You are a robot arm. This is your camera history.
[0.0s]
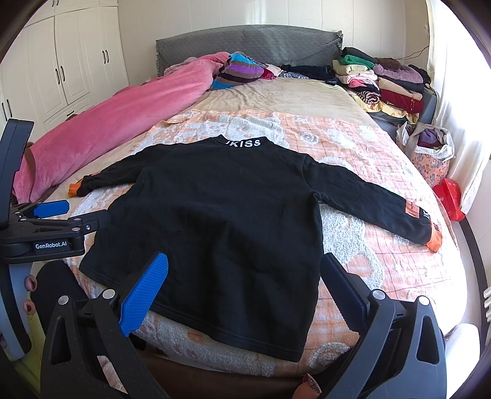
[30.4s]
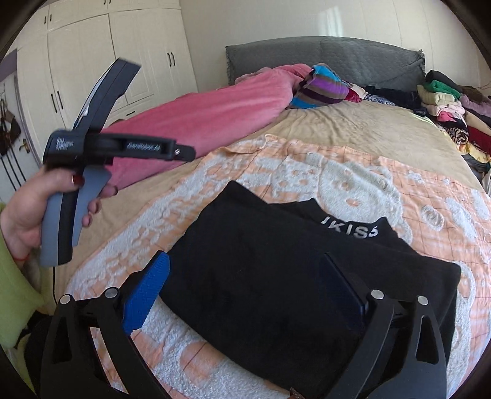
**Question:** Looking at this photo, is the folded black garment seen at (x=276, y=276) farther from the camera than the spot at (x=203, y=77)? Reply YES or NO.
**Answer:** NO

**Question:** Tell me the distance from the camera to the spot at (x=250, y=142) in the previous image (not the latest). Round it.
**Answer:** around 19 in

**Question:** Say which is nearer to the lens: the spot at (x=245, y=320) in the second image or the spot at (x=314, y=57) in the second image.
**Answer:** the spot at (x=245, y=320) in the second image

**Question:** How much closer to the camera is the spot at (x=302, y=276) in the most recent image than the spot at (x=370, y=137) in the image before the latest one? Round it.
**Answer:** 15 in

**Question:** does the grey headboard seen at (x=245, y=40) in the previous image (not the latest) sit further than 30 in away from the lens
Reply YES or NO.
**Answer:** YES

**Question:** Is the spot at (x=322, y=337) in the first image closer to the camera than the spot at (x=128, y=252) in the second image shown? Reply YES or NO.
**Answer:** YES

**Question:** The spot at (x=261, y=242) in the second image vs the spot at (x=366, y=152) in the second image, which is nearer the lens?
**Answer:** the spot at (x=261, y=242) in the second image

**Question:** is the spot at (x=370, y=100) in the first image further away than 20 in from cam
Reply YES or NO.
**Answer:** YES

